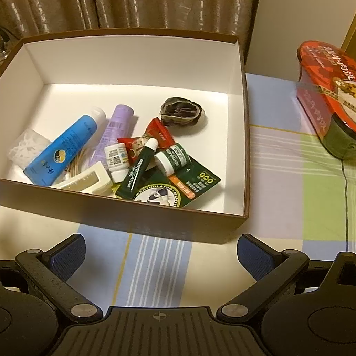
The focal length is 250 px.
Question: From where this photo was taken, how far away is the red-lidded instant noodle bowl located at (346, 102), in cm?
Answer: 28.6cm

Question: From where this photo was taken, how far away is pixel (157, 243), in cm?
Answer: 30.3cm

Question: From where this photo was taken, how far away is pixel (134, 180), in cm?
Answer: 30.4cm

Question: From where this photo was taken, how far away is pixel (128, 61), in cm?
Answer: 35.8cm

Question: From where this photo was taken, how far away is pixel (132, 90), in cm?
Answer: 40.3cm

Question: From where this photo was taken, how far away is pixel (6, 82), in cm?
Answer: 30.7cm

